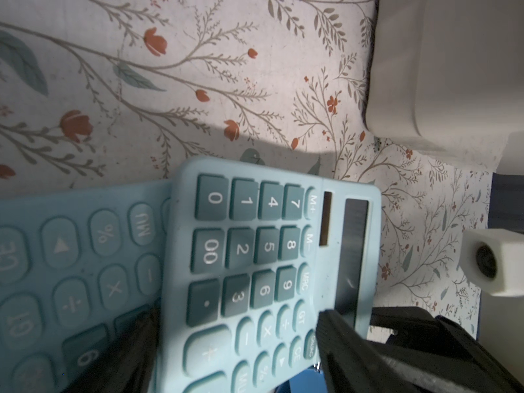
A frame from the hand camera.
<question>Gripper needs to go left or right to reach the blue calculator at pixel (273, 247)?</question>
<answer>right</answer>
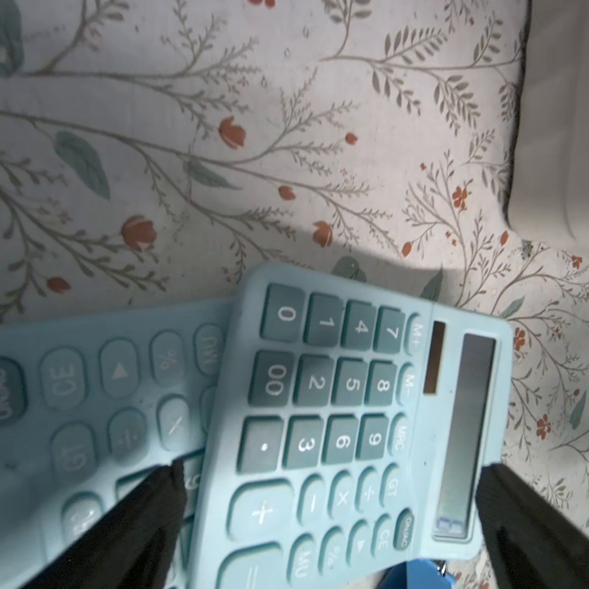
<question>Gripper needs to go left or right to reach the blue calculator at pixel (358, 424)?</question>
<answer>right</answer>
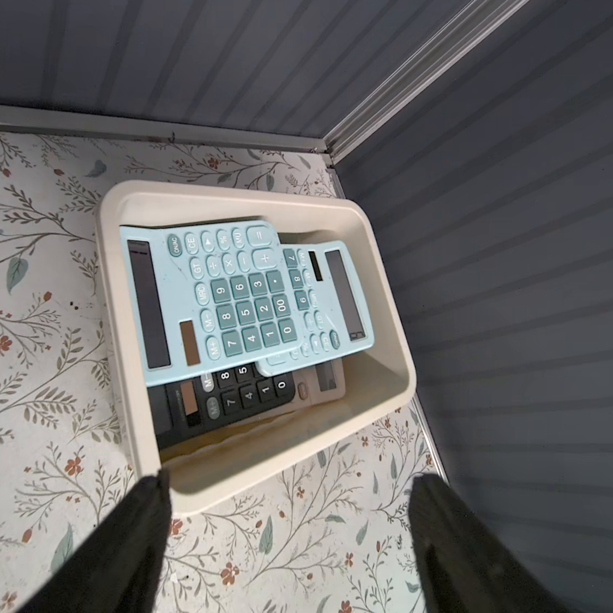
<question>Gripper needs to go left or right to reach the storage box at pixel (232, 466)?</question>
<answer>left</answer>
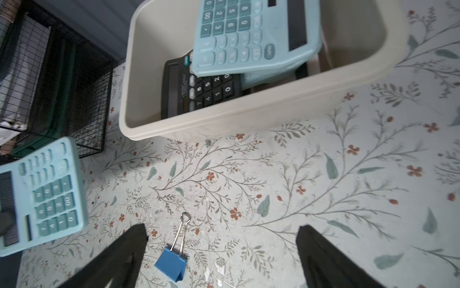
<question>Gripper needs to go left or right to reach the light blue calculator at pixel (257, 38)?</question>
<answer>right</answer>
